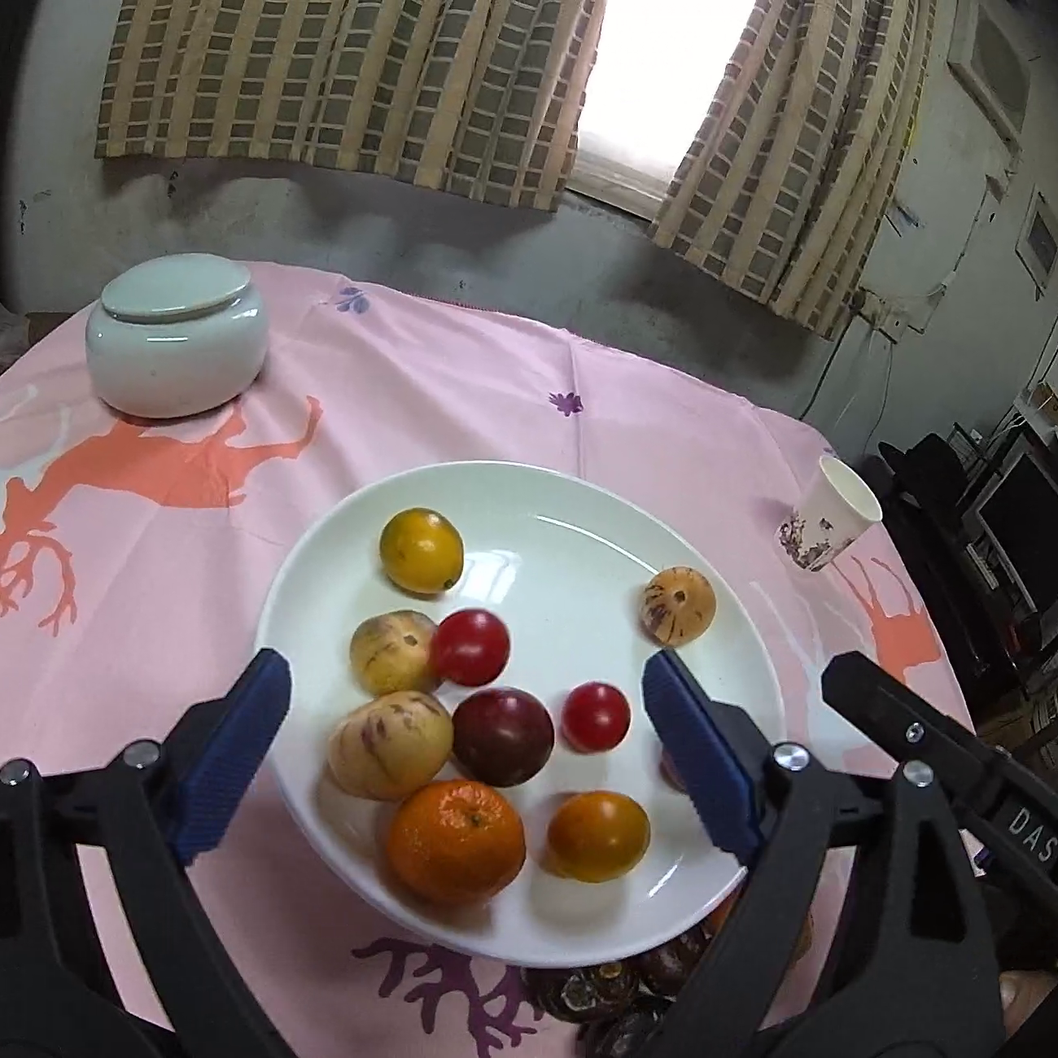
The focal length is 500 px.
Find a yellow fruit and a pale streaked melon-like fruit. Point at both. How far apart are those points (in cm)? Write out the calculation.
Yellow fruit: at (421, 550), depth ~ 22.5 cm
Pale streaked melon-like fruit: at (394, 652), depth ~ 18.5 cm
Offset in the image plane ~ 3.7 cm
Depth offset = 22.5 - 18.5 = 4.0 cm
Distance = sqrt(offset in the image plane**2 + depth offset**2) = sqrt(3.7**2 + 4.0**2) = 5.4 cm
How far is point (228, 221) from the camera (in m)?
0.79
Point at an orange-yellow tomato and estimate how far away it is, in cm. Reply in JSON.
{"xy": [597, 837], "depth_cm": 14.6}
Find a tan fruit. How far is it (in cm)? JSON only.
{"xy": [677, 605], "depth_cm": 24.4}
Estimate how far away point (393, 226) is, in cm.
82.3
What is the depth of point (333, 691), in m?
0.20
